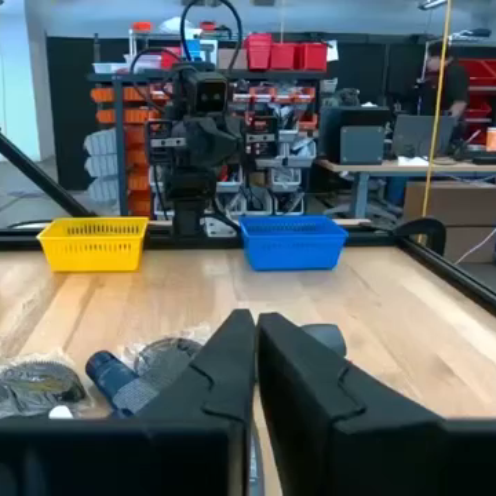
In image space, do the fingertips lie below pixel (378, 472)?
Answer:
No.
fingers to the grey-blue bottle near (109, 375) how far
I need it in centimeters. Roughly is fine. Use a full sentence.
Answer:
Measured from the fingertips, the grey-blue bottle near (109, 375) is 30 cm away.
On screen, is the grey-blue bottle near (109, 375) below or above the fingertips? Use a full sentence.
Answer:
The grey-blue bottle near (109, 375) appears below the fingertips in the image.
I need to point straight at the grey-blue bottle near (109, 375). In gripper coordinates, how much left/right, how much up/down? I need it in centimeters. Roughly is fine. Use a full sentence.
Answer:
In gripper coordinates, pointing the fingers straight at the grey-blue bottle near (109, 375) calls for a shift of 9 cm to the left and 17 cm down.
